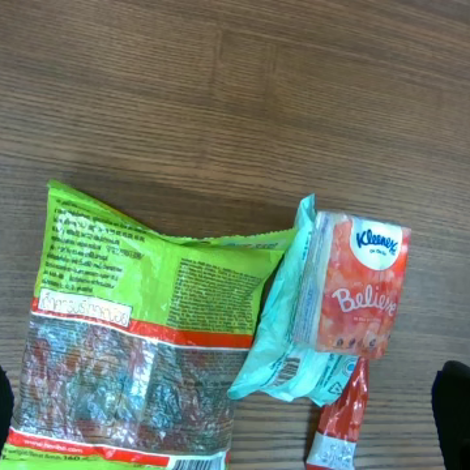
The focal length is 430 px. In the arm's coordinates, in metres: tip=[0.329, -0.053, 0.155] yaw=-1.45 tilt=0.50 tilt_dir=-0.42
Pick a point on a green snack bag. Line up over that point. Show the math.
Green snack bag: pixel (146, 299)
Going straight down, the gripper lands at: (154, 289)
Gap right in the picture ≈ -0.004 m
Gap up in the picture ≈ -0.006 m
Picture right, in the arm's axes = (cos(yaw), sin(yaw)) = (cos(-1.45), sin(-1.45)) = (0.121, -0.993)
Picture up, in the arm's axes = (-sin(yaw), cos(yaw)) = (0.993, 0.121)
Move = gap right · picture right + gap up · picture up = -0.004 · (0.121, -0.993) + (-0.006) · (0.993, 0.121) = (-0.006, 0.003) m
Target = tip + move = (0.329, -0.053) + (-0.006, 0.003) = (0.323, -0.050) m
Distance to move = √((-0.006)² + 0.003²) = 0.007 m
Already lined up (within 0.02 m)? 0.007 < 0.02, so yes
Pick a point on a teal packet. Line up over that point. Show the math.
Teal packet: pixel (289, 371)
Going straight down, the gripper lands at: (154, 289)
Gap right in the picture ≈ 0.078 m
Gap up in the picture ≈ -0.050 m
Picture right, in the arm's axes = (cos(yaw), sin(yaw)) = (cos(-1.45), sin(-1.45)) = (0.121, -0.993)
Picture up, in the arm's axes = (-sin(yaw), cos(yaw)) = (0.993, 0.121)
Move = gap right · picture right + gap up · picture up = 0.078 · (0.121, -0.993) + (-0.050) · (0.993, 0.121) = (-0.040, -0.084) m
Target = tip + move = (0.329, -0.053) + (-0.040, -0.084) = (0.289, -0.137) m
Distance to move = √((-0.040)² + (-0.084)²) = 0.093 m
Already lined up (within 0.02 m)? 0.093 ≥ 0.02, so no
